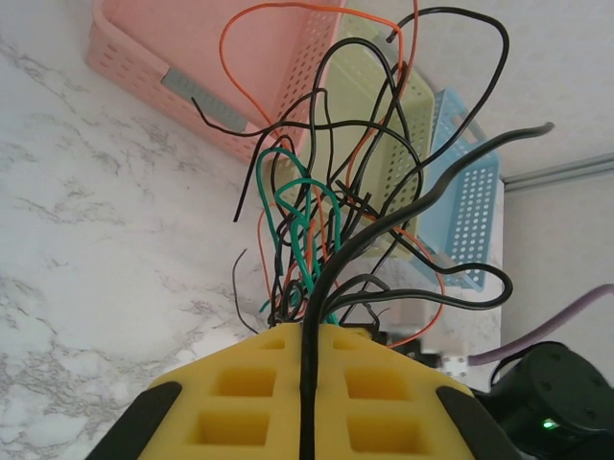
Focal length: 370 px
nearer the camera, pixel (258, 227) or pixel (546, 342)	Pixel (546, 342).
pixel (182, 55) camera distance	0.403 metres.
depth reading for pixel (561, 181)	0.894 metres.
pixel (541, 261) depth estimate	0.872 metres.
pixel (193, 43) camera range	0.413 metres.
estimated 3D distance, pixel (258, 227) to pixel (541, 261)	0.751 metres.
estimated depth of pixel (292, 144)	0.384 metres.
